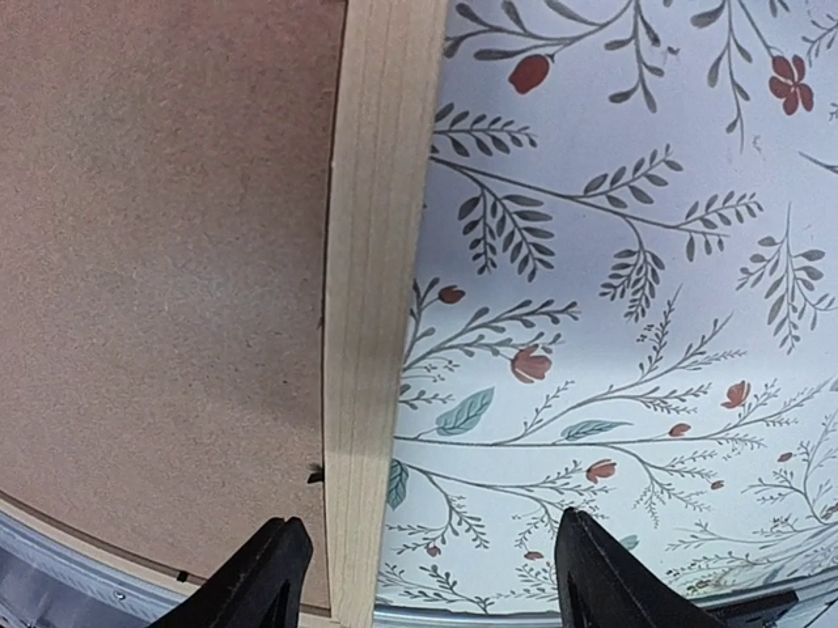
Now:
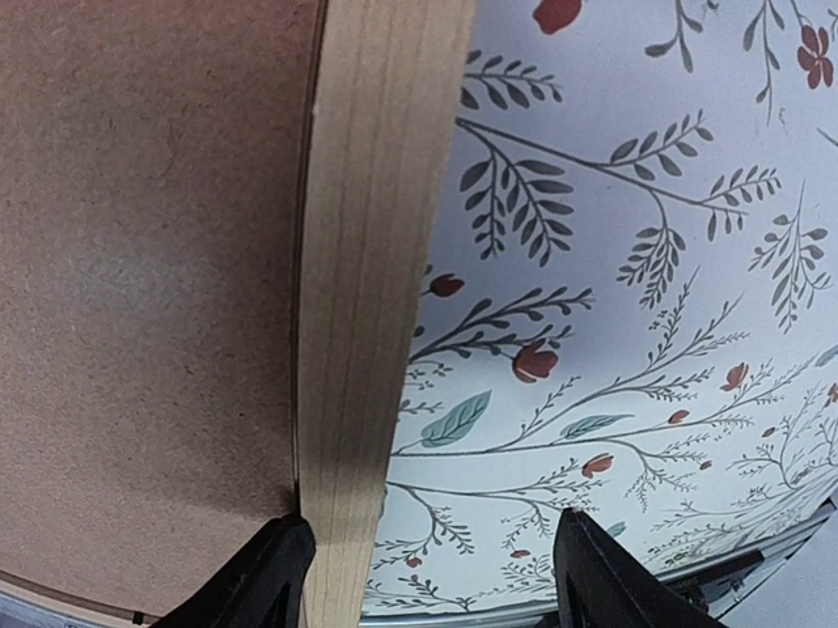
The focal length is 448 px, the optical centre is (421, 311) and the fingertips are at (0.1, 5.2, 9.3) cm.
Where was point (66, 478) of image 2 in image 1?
[142, 432]
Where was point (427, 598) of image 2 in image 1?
[447, 593]
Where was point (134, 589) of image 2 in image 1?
[183, 546]
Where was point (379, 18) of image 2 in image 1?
[371, 102]
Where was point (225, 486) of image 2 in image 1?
[269, 444]
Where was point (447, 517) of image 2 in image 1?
[462, 506]
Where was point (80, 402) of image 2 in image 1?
[164, 366]
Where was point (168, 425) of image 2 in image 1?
[229, 388]
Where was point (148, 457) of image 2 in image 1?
[211, 415]
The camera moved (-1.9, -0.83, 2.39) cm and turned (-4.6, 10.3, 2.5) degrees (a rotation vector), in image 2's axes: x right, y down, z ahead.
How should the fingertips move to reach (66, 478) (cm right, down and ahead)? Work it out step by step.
Match in image 1: (142, 432)
Lens distortion: too large to triangulate
Estimated depth: about 8.5 cm
Right of the camera: about -9.3 cm
Down from the camera: about 4.3 cm
Offset = (right, down, depth) - fingertips = (-9.3, 4.3, 8.5) - (0.1, 5.2, 9.3) = (-9.4, -0.9, -0.8) cm
Between the fingers? no
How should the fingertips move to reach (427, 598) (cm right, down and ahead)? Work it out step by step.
Match in image 1: (447, 593)
Lens distortion: noticeable, but triangulation still works here
Corrected for the turn = (447, 593) rotated by (4.6, -10.3, -2.5) degrees = (378, 546)
Parallax in y = 546 - 598 = -52 px
Pixels from centre = 546 - 311 = 235 px
Depth = (focal length * move down - pixels from centre * move ahead) / parallax = (448 * (-0.83) - 235 * 2.39) / (-52) = (-371.84 - 561.65) / (-52) = -933.49 / (-52) = 18.0 cm
Right of the camera: about 0.3 cm
Down from the camera: about 13.4 cm
Offset = (right, down, depth) - fingertips = (0.3, 13.4, 18.0) - (0.1, 5.2, 9.3) = (0.2, 8.2, 8.7) cm
Between the fingers? no
